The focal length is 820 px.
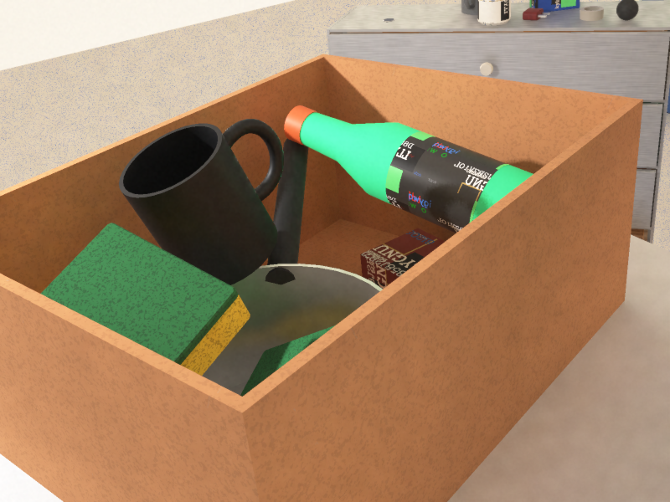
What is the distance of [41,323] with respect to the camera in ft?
1.379

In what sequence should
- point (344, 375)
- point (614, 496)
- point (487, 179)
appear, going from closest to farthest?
point (344, 375), point (614, 496), point (487, 179)

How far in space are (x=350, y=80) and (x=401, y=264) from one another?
180mm

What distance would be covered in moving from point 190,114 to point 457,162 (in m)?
0.216

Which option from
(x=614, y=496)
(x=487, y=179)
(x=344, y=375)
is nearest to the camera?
(x=344, y=375)

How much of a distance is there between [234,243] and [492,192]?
0.585 feet

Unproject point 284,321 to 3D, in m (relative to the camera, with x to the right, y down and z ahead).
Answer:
(-0.036, 0.051, 0.590)

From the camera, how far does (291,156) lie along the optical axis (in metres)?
0.676

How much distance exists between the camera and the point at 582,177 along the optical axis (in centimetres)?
53.2

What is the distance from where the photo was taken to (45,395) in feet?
1.519

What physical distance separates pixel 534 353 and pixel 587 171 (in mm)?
125

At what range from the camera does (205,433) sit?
35.4cm

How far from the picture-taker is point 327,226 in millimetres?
818

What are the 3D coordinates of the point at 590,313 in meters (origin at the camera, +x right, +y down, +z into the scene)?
(0.190, 0.046, 0.610)

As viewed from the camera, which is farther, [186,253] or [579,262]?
[579,262]

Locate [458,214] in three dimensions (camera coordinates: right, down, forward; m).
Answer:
(0.086, -0.025, 0.575)

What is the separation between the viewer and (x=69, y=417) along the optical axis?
45.4cm

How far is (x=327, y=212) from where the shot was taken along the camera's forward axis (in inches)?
32.03

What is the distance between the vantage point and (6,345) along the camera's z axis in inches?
18.46

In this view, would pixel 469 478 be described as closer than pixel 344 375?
No

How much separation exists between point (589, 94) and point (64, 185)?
0.382m

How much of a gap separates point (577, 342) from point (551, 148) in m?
0.152

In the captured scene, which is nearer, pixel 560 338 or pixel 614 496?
pixel 614 496
